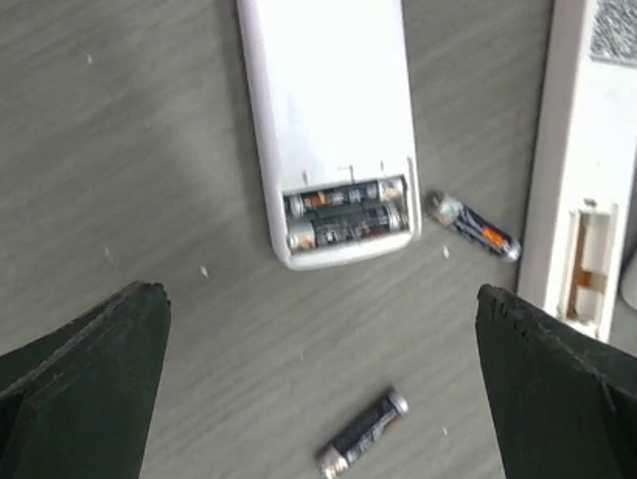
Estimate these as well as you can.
After applying np.flipud to the image, which would appear higher, the dark battery located at [384, 190] or the QR code?
the dark battery

If the image is given a quarter turn clockwise, would the QR code end up below or above the dark battery located at [384, 190]?
below

Is the dark battery located at [384, 190]'s pixel column index in the image lower than the QR code's?
yes

